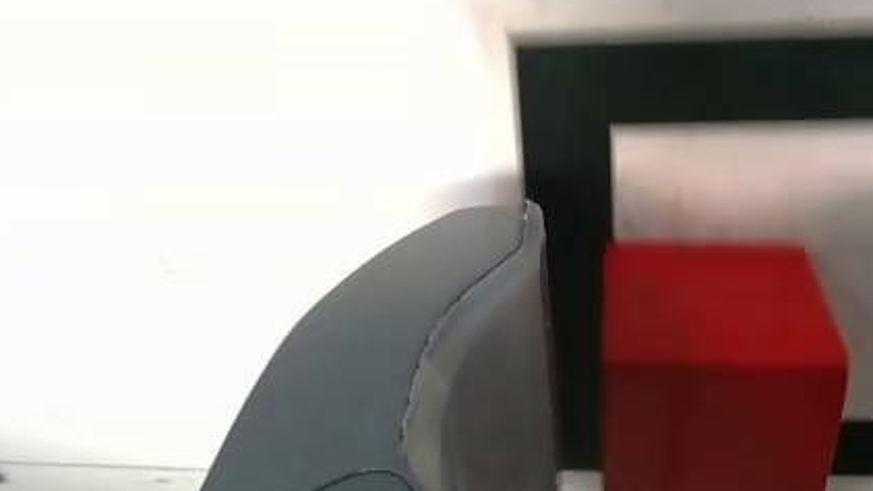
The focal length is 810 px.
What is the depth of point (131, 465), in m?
0.214
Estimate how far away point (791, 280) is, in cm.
15.0
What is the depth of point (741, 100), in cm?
14.6
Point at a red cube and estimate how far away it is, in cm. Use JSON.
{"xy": [727, 359], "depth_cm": 13.3}
